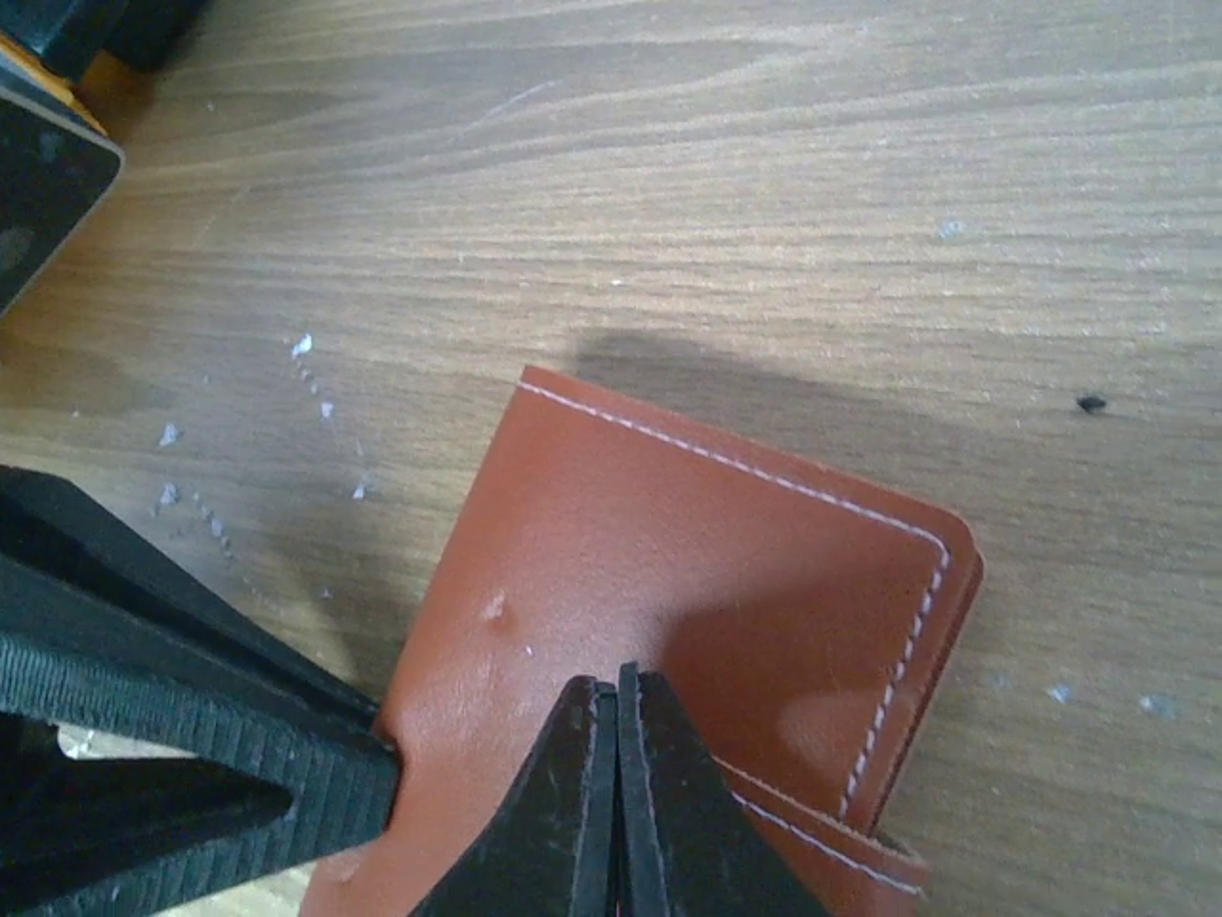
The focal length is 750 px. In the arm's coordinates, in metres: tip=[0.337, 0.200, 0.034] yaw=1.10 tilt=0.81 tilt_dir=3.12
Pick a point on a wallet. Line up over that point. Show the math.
Wallet: at (791, 591)
Spot straight below the gripper: (681, 706)
Error right in the image ≈ 0.022 m
Error up in the image ≈ 0.016 m
Image right, in the arm's axes = (cos(yaw), sin(yaw)) = (cos(1.10), sin(1.10)) = (0.454, 0.891)
Image up, in the arm's axes = (-sin(yaw), cos(yaw)) = (-0.891, 0.454)
Move = error right * image right + error up * image up = 0.022 * (0.454, 0.891) + 0.016 * (-0.891, 0.454) = (-0.004, 0.027) m
Target = tip + move = (0.337, 0.200) + (-0.004, 0.027) = (0.333, 0.227) m
Length of the move = sqrt((-0.004)^2 + 0.027^2) = 0.027 m
Lined up before moving (within 0.02 m)? 0.027 >= 0.02, so no
